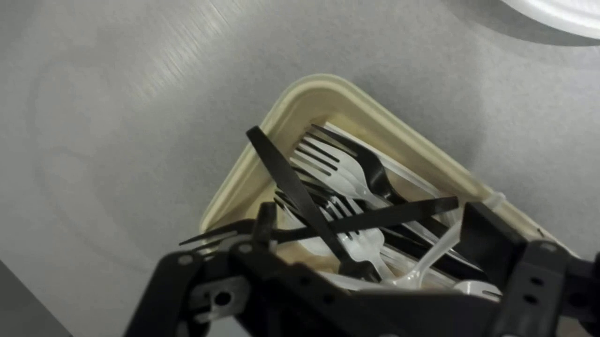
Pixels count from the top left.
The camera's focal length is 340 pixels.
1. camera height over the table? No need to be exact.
It's 9in up.
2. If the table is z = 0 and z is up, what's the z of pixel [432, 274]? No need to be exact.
Its height is 1in.
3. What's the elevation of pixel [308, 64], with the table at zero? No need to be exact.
Its height is 0in.
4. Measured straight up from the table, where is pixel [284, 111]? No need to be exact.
Its height is 2in.
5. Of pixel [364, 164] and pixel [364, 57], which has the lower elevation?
It's pixel [364, 57].
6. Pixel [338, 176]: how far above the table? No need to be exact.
Its height is 1in.
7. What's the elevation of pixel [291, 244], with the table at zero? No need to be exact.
Its height is 1in.
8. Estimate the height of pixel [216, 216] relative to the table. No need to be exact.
Its height is 2in.
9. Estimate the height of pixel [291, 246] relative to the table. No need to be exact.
Its height is 1in.
